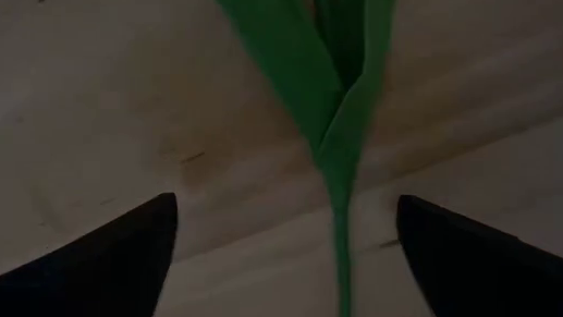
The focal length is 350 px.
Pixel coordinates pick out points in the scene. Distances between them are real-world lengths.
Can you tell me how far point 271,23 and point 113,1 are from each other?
1.81 inches

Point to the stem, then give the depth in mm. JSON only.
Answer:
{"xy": [343, 246], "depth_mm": 123}

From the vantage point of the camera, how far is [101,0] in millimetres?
95

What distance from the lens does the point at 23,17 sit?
0.10 metres

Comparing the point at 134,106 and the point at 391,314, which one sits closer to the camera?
the point at 134,106

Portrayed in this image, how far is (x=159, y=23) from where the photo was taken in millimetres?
97

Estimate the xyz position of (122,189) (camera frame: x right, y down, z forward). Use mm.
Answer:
(-55, 10, 118)

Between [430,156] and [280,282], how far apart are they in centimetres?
6.8

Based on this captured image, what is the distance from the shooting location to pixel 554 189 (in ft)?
0.37

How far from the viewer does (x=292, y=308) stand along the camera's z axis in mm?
134

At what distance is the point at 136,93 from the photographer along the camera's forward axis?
4.13 inches

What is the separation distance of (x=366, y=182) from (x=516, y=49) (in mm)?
54

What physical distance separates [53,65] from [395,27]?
101 millimetres

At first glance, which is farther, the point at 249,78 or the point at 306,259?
the point at 306,259

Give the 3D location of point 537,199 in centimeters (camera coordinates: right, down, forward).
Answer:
(7.9, 1.3, 11.4)

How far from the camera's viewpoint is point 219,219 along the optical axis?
12.1 centimetres

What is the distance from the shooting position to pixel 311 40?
0.09 m
